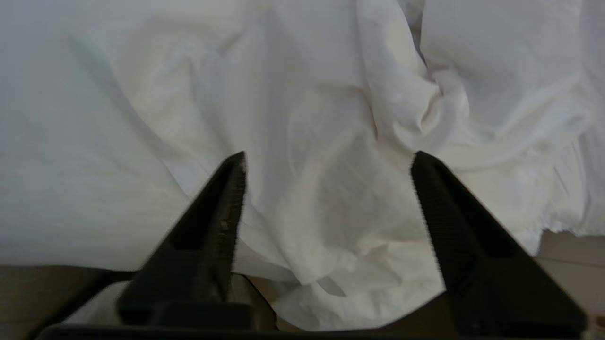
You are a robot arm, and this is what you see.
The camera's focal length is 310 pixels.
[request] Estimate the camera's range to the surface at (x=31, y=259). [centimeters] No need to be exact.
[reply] 21 cm
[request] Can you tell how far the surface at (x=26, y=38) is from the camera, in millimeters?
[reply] 183 mm
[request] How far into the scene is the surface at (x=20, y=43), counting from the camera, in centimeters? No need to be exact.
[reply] 18 cm
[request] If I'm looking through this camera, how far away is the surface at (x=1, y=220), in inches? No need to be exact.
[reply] 7 in
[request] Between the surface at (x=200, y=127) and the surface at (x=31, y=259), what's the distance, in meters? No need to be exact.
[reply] 0.15 m
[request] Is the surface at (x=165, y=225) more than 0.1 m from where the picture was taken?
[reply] yes
